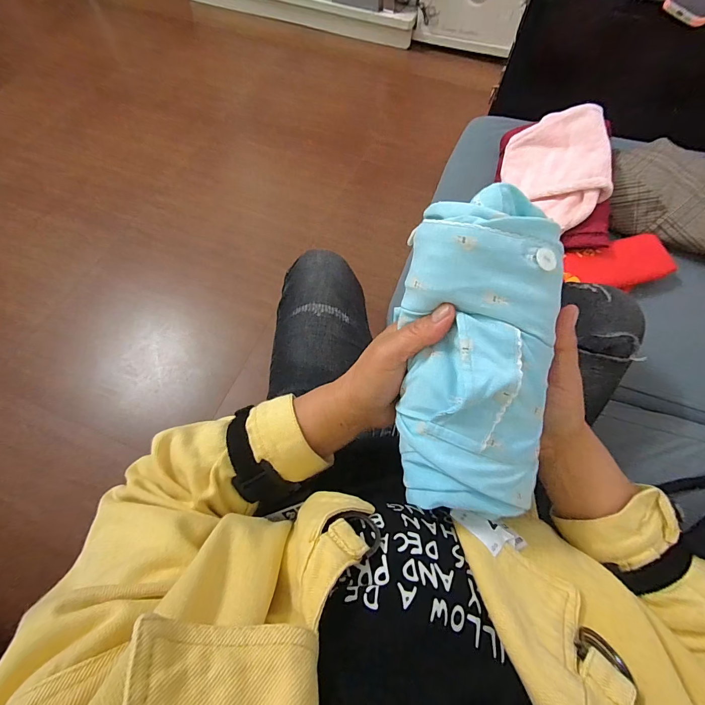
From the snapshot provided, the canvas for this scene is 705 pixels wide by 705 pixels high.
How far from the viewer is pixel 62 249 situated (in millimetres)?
1241

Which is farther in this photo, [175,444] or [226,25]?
[226,25]

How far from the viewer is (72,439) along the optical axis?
3.267 ft

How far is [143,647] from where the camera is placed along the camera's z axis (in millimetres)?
138

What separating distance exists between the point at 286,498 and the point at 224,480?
6.5 cm

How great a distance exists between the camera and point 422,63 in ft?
5.897

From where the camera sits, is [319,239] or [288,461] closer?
[288,461]

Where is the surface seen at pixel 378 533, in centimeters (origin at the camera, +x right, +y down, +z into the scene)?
(1.7, 12.0, 23.6)

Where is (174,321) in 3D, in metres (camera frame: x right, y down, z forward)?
(-0.561, -0.098, 1.124)

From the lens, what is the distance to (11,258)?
124.7cm

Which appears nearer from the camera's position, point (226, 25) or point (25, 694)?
point (25, 694)

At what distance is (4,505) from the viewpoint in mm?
944

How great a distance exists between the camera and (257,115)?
1687mm

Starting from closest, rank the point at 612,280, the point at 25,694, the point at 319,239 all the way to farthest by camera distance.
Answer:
the point at 25,694
the point at 612,280
the point at 319,239

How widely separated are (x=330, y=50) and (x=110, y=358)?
1890 millimetres

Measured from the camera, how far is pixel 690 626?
254 mm

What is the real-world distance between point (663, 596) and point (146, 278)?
1392 millimetres

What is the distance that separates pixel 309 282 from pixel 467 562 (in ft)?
1.596

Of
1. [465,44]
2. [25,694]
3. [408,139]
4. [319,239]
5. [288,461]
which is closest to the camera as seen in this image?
[25,694]

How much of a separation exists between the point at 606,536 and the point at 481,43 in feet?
7.526

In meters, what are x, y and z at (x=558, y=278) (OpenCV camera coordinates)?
(0.138, -0.050, 0.239)

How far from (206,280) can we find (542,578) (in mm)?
1192

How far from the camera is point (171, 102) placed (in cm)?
173.4
